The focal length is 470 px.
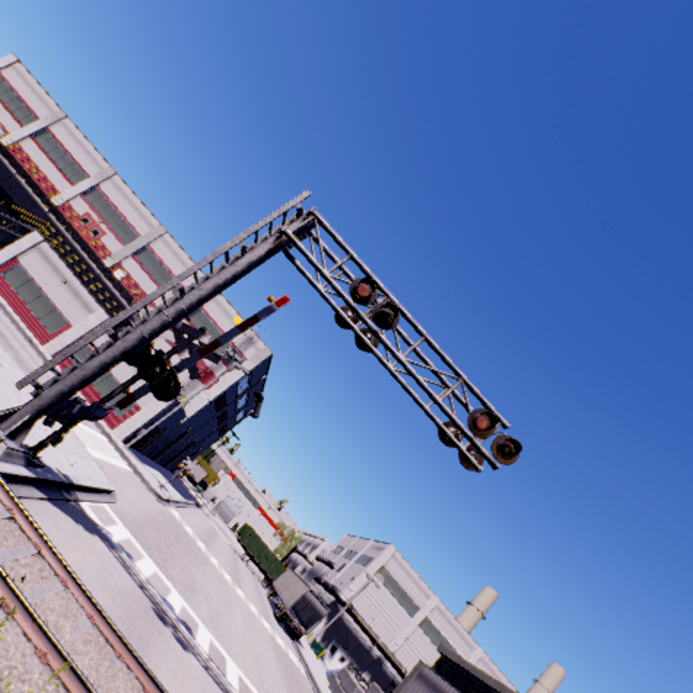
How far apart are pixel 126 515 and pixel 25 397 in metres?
5.52

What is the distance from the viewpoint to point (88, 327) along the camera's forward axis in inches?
1311

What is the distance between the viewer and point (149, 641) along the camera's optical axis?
364 inches

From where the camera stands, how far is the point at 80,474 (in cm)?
1365

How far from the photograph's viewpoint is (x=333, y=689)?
3184cm

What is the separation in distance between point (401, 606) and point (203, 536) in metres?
30.3

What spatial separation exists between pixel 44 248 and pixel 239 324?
30.7 metres

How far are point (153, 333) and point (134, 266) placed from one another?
125ft

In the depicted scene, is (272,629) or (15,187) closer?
(272,629)

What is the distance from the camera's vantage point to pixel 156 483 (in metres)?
31.6

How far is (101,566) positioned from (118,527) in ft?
14.9

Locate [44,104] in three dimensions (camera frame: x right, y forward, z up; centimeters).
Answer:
(-3068, 4776, 2426)

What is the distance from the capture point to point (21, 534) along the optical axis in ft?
23.5

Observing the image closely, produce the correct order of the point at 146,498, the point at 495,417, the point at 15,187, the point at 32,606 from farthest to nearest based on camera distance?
the point at 15,187 > the point at 146,498 > the point at 495,417 > the point at 32,606

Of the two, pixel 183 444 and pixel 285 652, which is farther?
pixel 183 444

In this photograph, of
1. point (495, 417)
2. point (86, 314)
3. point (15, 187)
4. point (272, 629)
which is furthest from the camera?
point (15, 187)

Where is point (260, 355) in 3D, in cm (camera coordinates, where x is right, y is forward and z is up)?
(-831, 4401, -97)

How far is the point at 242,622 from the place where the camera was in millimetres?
21977

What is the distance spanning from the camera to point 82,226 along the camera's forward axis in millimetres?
44275

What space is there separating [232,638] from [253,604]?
1650 cm

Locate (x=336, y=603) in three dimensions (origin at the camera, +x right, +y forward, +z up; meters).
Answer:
(-1.28, 52.61, -30.56)

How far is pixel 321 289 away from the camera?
40.5 feet

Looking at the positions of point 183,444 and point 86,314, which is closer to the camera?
point 86,314
